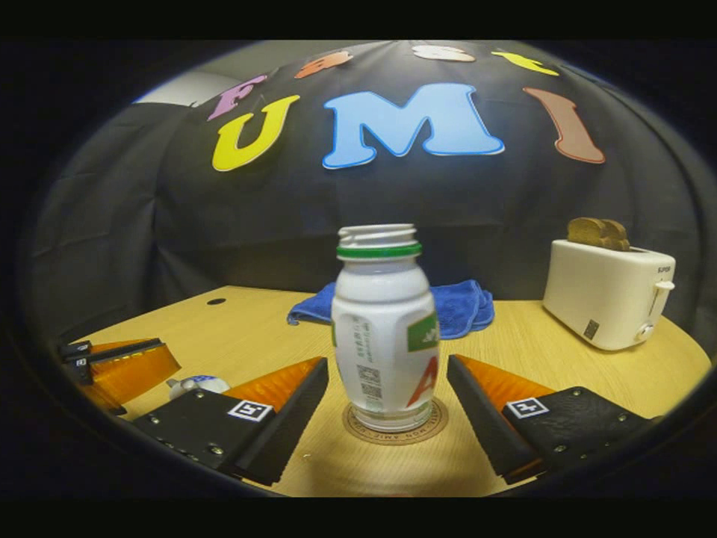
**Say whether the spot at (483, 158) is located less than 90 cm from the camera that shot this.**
Yes

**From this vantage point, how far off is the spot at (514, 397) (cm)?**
7.6 cm

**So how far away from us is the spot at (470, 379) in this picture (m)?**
0.100 m

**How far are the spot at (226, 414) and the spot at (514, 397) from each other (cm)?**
11.7 cm

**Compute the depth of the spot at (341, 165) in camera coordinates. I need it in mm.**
460 mm

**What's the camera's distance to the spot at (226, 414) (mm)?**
64 mm

